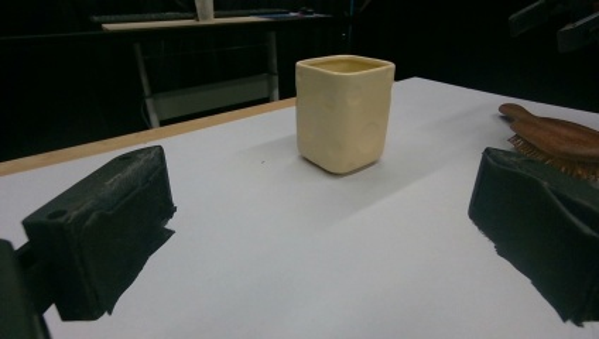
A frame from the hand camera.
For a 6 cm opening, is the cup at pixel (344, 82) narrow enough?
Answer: No.
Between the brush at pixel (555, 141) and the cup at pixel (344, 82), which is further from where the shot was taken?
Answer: The brush.
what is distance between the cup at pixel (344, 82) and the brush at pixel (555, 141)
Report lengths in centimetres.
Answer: Approx. 24.2 cm.
